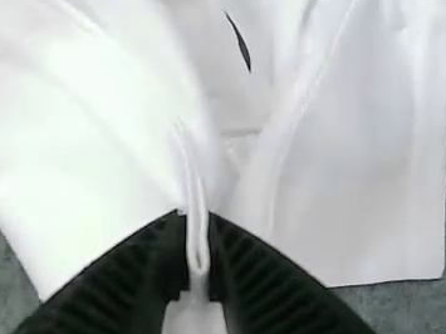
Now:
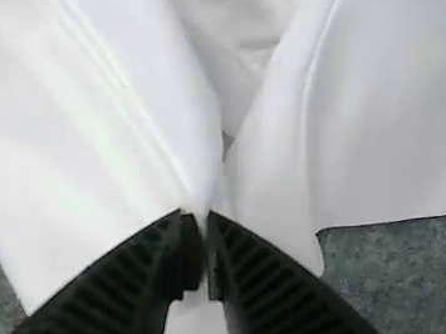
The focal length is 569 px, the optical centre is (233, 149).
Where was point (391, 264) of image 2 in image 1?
hidden
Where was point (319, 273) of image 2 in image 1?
hidden
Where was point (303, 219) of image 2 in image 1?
hidden
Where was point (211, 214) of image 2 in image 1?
moved
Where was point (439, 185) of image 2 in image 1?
[365, 258]
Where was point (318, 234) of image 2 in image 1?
hidden
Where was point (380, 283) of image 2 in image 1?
out of view
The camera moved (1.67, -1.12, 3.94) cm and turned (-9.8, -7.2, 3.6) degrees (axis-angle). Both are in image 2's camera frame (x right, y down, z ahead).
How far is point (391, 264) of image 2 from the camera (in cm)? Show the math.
Match in image 1: hidden, so can't triangulate
Depth by eye ≈ 19.2 cm
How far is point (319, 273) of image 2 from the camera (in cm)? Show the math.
Match in image 1: hidden, so can't triangulate
Depth by eye ≈ 18.8 cm
